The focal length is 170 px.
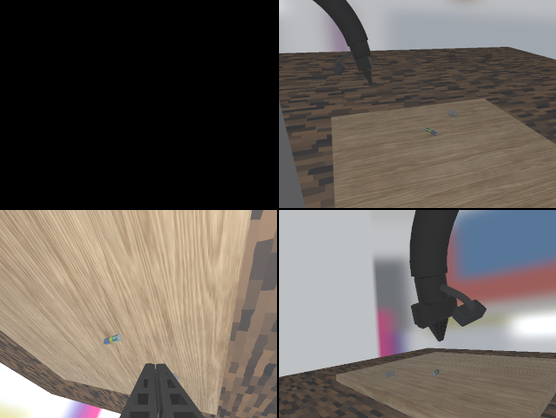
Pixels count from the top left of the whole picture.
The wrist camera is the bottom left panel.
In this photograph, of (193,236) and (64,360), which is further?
(64,360)

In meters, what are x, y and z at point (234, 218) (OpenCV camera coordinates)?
(0.088, -0.087, 0.162)

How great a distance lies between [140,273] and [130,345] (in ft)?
0.663

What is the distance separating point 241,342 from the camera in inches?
46.72

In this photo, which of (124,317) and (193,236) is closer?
(193,236)

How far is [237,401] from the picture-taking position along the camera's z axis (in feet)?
6.179

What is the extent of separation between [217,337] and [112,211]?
237 mm

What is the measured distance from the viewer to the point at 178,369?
412 millimetres

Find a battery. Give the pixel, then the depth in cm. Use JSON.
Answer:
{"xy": [112, 339], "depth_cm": 37.2}

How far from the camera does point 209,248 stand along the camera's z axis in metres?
0.188

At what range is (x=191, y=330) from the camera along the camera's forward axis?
292 mm

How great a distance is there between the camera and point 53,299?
352mm

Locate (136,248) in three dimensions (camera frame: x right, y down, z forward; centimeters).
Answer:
(-0.3, -7.9, 21.5)

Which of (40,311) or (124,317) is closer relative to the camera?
(124,317)

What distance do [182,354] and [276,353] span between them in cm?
117.1

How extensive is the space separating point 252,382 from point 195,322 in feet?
5.398

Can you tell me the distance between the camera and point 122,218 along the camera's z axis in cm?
19.4

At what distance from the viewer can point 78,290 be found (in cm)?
30.8
